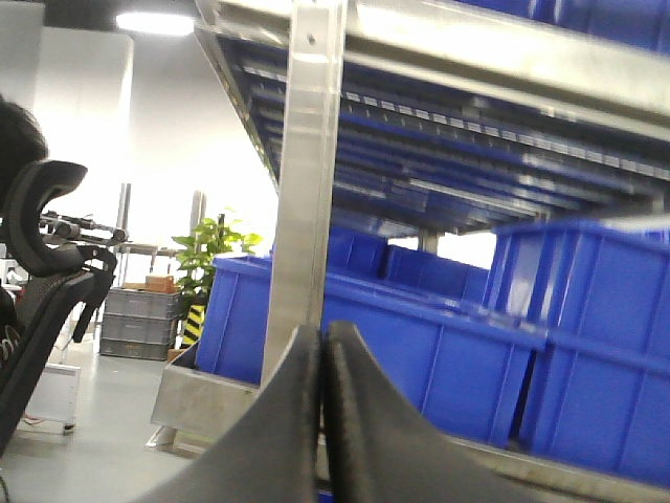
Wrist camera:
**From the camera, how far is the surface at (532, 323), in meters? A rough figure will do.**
The camera is 0.78m from the surface at (532, 323).

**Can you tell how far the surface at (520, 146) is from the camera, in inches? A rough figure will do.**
Its depth is about 38in.

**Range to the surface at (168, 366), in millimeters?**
It's about 664mm away.

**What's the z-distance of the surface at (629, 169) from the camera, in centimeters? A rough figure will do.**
Approximately 96cm.

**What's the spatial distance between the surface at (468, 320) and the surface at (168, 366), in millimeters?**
~399mm

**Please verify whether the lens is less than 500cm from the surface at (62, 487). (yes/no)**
Yes.

